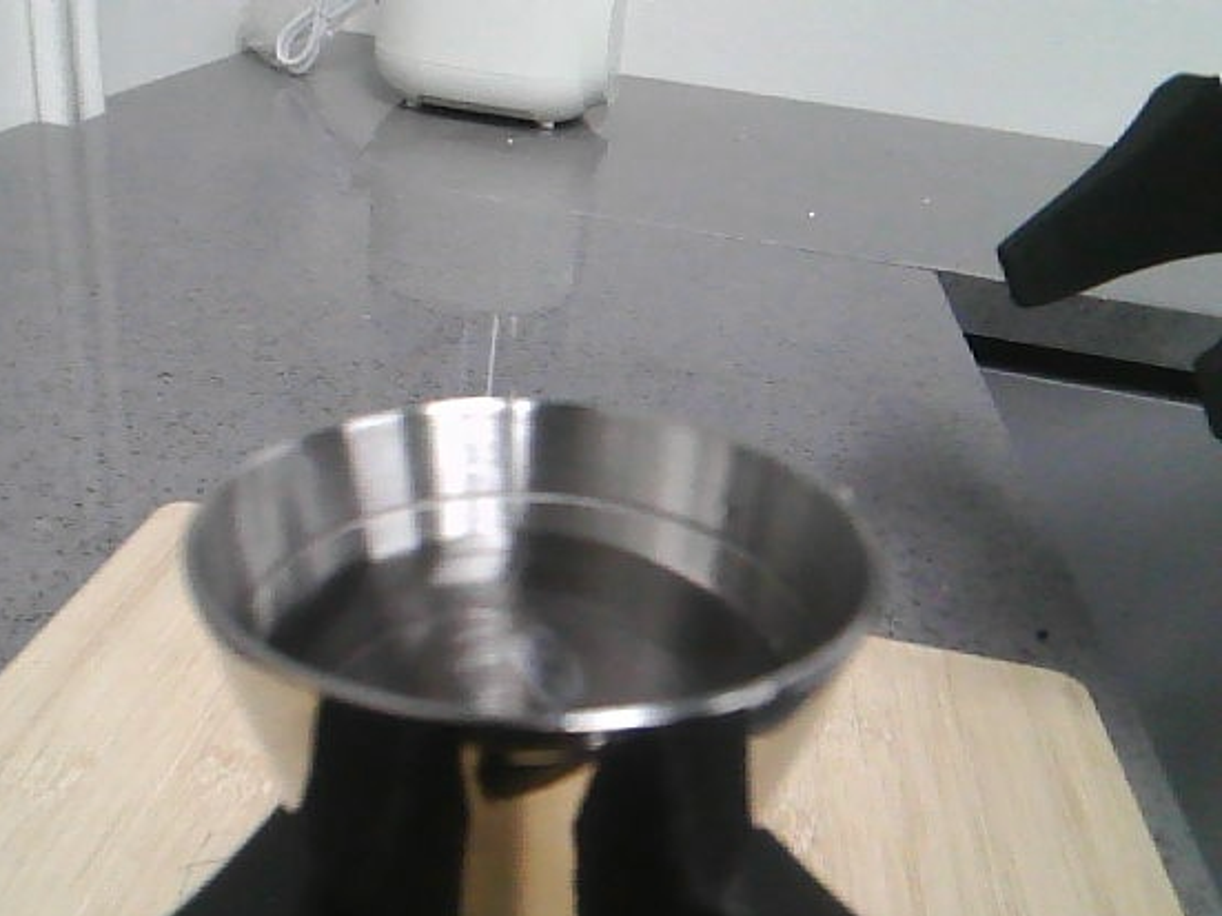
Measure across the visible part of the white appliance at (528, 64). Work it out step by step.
True size ≈ 20.6 cm
Endpoints: (375, 64), (615, 64)
Size in the image = 615 − 375 = 240 px
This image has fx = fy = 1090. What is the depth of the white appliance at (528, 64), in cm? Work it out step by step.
Depth = focal length × true size ÷ size in the image = 1090 × 20.6 ÷ 240 = 93.6 cm
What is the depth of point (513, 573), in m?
0.10
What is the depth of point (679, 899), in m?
0.07
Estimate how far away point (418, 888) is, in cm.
6.6
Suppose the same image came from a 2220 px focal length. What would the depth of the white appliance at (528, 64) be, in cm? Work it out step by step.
Depth = focal length × true size ÷ size in the image = 2220 × 20.6 ÷ 240 = 190.6 cm
